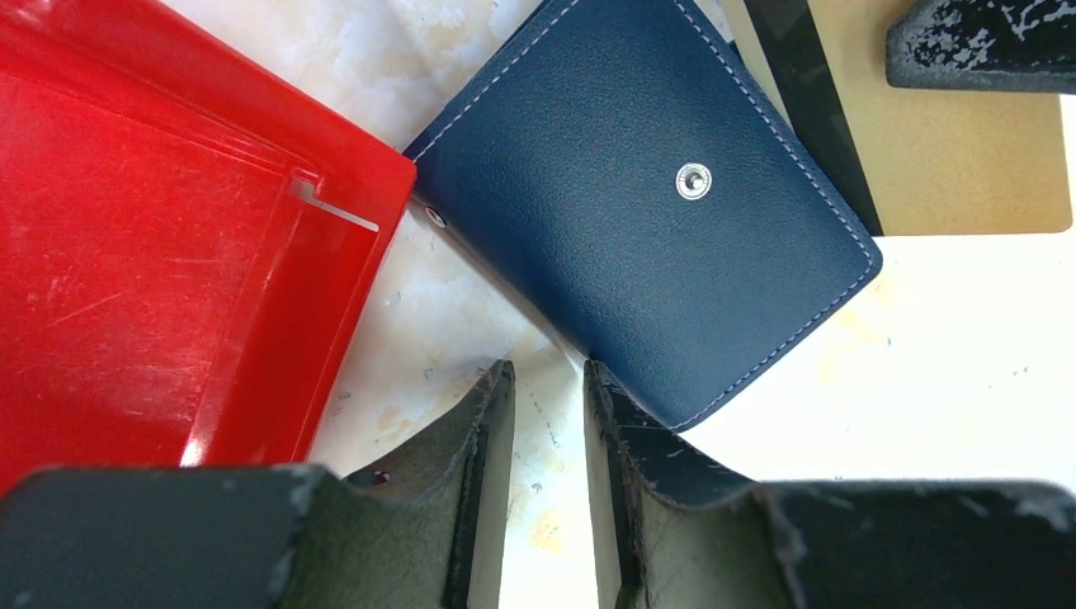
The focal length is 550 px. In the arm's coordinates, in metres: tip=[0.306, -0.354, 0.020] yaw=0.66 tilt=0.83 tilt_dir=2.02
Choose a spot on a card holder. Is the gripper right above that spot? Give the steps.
Card holder: pixel (622, 178)
Spot straight below the gripper: (540, 370)
Offset right in the picture ≈ 0.014 m
Offset up in the picture ≈ 0.050 m
Picture right, in the arm's axes = (cos(yaw), sin(yaw)) = (cos(0.66), sin(0.66)) = (0.790, 0.613)
Picture up, in the arm's axes = (-sin(yaw), cos(yaw)) = (-0.613, 0.790)
Move = offset right * picture right + offset up * picture up = 0.014 * (0.790, 0.613) + 0.050 * (-0.613, 0.790) = (-0.020, 0.048) m
New position = tip + move = (0.306, -0.354) + (-0.020, 0.048) = (0.286, -0.306) m
Distance to move = sqrt((-0.020)^2 + 0.048^2) = 0.052 m
Lined up (within 0.02 m)? 0.052 >= 0.02, so no
